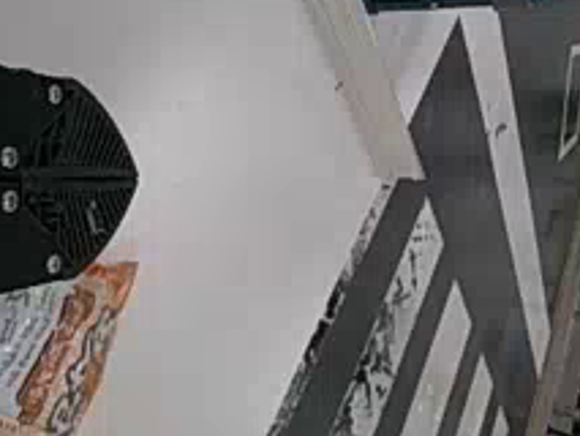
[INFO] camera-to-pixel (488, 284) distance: 3.9 m
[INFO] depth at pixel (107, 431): 0.4 m
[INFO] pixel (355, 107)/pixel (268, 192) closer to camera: pixel (268, 192)
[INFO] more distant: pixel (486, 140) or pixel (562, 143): pixel (562, 143)
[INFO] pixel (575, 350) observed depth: 7.3 m
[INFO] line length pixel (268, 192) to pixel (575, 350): 7.9 m
